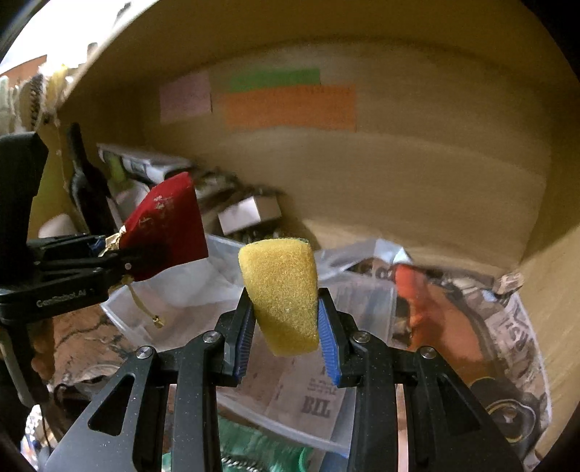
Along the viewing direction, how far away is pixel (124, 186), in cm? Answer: It's about 28.8 centimeters away.
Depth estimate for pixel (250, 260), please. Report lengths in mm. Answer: The camera is 108 millimeters from pixel (250, 260).
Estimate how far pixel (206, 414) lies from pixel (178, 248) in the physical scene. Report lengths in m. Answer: About 0.142 meters.
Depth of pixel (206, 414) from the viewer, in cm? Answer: Pixel (206, 414) sits about 4.3 centimeters away.
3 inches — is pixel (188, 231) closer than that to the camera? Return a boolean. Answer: False
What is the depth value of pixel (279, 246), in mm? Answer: I'd estimate 109 millimeters.
